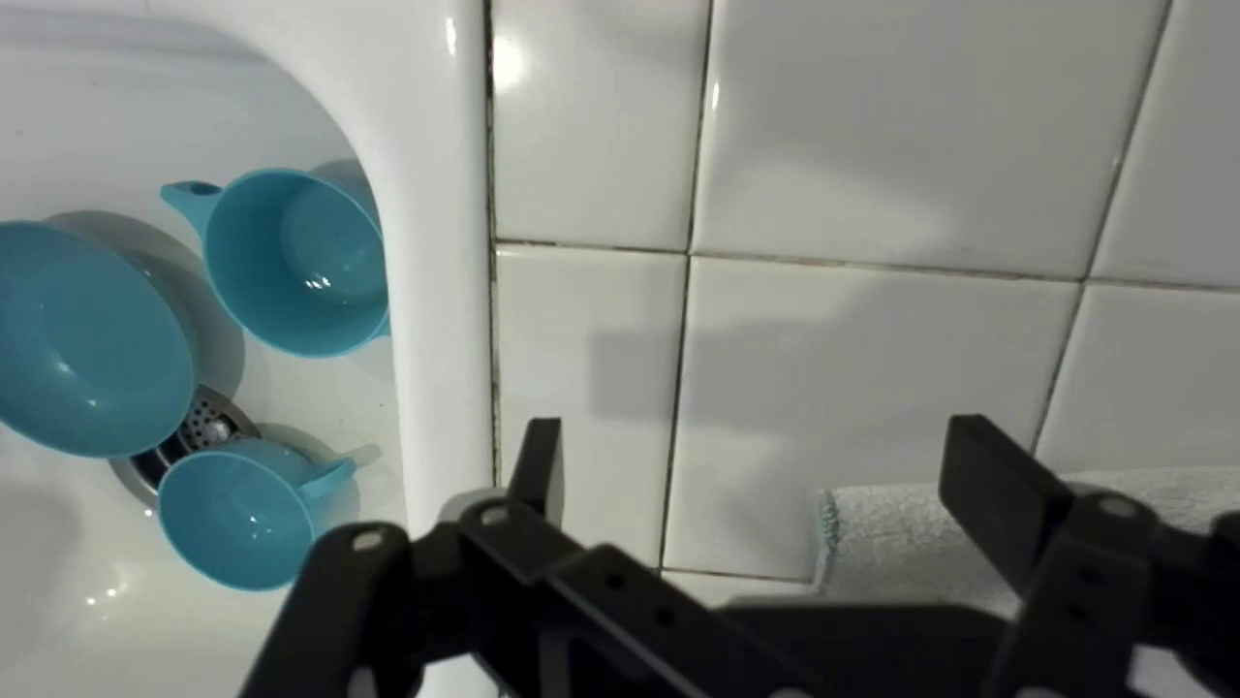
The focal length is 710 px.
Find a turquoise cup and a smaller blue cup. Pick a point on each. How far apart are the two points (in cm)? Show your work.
Turquoise cup: at (286, 226), depth ≈ 37.6 cm
Smaller blue cup: at (247, 507), depth ≈ 47.0 cm
Gap across the image ≈ 18.3 cm
Depth gap = 47.0 − 37.6 = 9.4 cm
Straight-line distance = √(gap across the image² + depth gap²) = √(18.3² + 9.4²) = 20.6 cm
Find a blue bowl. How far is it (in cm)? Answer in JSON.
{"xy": [97, 355], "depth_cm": 41.9}
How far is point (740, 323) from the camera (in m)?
0.21
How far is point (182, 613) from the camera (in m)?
0.52
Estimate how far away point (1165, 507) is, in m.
0.22
